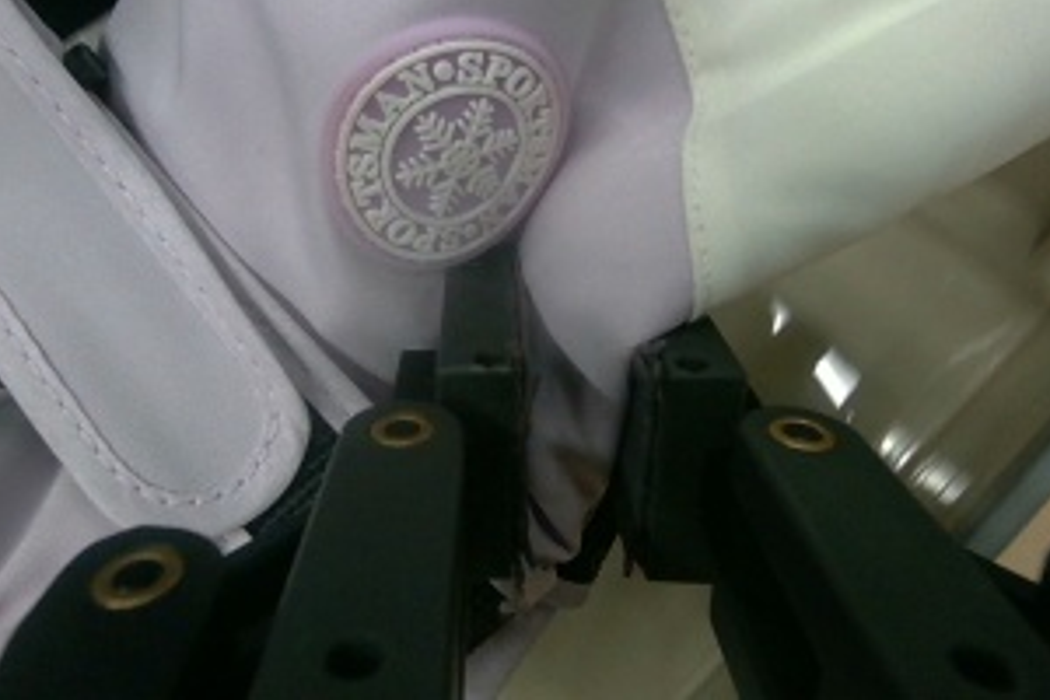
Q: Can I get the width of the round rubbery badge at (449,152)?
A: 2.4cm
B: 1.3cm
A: A
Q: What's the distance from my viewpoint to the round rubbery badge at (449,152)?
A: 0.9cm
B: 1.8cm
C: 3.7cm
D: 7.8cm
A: D
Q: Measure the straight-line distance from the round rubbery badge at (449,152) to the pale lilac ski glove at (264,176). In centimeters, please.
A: 1.9cm
